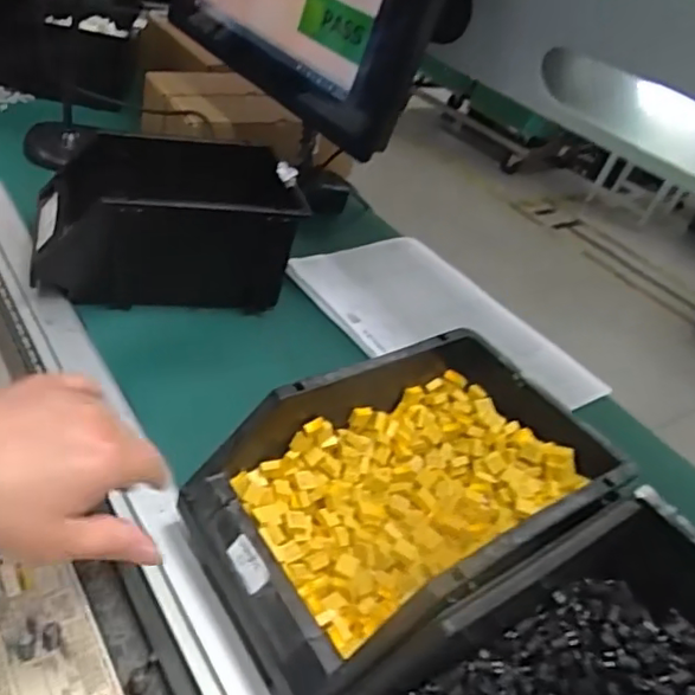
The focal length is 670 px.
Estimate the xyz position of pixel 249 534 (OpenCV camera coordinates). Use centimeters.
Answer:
(-6.2, 11.1, 41.5)

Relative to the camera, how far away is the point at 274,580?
397 mm

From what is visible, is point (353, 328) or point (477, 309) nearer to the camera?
point (353, 328)

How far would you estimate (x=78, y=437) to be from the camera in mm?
310

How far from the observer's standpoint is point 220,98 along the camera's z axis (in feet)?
2.844

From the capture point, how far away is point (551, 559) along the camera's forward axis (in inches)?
15.42

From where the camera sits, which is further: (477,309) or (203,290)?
(477,309)

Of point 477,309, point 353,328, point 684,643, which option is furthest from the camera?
point 477,309

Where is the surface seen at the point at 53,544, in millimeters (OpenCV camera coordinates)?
(-137, 91, 305)

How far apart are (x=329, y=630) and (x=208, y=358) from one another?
277 millimetres

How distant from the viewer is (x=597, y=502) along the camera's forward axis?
436 millimetres

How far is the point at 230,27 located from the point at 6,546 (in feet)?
2.057

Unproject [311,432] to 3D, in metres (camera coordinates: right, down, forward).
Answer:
(-0.026, 0.055, 0.460)

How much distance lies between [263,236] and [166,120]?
0.979ft

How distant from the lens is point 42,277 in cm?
57.6

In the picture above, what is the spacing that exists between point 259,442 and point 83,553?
0.148 m

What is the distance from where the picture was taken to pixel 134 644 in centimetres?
40.1

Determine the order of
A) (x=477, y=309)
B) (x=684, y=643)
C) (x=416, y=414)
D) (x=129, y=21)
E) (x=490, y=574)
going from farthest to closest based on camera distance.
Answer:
(x=129, y=21) → (x=477, y=309) → (x=416, y=414) → (x=684, y=643) → (x=490, y=574)

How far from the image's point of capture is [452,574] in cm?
36.4

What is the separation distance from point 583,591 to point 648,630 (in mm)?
36

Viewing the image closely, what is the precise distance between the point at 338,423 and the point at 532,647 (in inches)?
6.62

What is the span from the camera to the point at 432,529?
1.515 feet

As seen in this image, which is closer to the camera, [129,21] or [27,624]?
[27,624]
